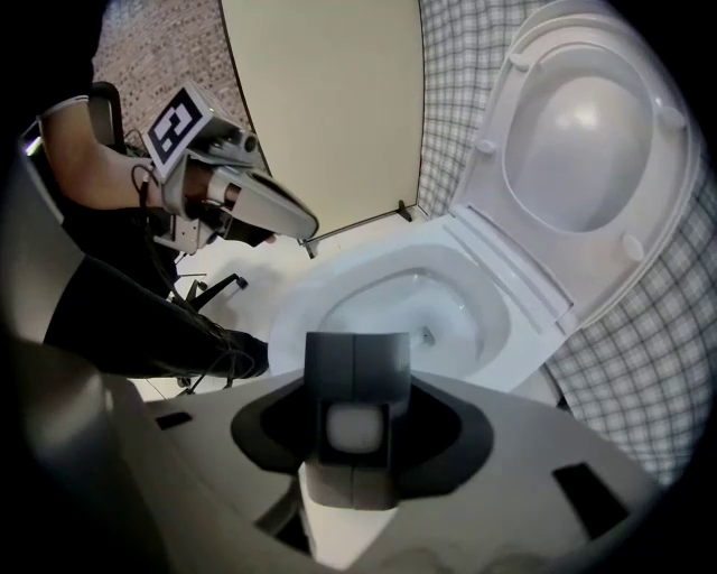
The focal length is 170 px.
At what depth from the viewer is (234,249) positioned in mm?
1053

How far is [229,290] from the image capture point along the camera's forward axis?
0.86 meters

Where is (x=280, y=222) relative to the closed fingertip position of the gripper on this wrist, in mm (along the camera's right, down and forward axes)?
(-64, -108, 30)

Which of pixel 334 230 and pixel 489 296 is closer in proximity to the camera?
pixel 489 296

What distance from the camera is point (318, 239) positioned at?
1.06 m

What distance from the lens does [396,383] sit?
6.6cm

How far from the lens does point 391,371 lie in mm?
68

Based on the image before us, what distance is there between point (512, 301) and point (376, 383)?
0.31 metres

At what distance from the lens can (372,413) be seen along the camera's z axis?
6.2cm

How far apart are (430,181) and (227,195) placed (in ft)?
3.52

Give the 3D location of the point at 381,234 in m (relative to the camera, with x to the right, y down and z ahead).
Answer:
(0.131, -0.313, 1.023)

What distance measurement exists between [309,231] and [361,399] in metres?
0.14

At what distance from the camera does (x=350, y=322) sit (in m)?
0.41

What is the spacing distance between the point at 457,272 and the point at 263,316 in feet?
2.76

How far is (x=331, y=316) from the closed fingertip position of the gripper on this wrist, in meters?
0.27

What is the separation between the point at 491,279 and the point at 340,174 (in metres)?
0.88

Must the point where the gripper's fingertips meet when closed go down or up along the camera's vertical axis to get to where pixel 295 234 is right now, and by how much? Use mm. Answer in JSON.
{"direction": "up", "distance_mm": 100}

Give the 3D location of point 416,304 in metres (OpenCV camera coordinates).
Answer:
(0.152, 0.053, 0.445)

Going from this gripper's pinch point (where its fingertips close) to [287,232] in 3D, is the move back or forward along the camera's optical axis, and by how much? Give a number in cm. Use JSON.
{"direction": "forward", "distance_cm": 3.8}

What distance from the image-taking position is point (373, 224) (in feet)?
3.56

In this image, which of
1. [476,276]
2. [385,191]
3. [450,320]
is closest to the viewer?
[476,276]

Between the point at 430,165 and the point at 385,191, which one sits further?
the point at 385,191

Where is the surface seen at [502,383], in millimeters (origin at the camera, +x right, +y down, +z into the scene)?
(192, 134, 169)

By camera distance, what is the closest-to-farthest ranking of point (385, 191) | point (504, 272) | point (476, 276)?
point (504, 272) → point (476, 276) → point (385, 191)

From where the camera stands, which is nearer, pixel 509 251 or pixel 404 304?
pixel 509 251

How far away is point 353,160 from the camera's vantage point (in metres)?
0.78

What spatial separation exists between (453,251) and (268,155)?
2.815ft
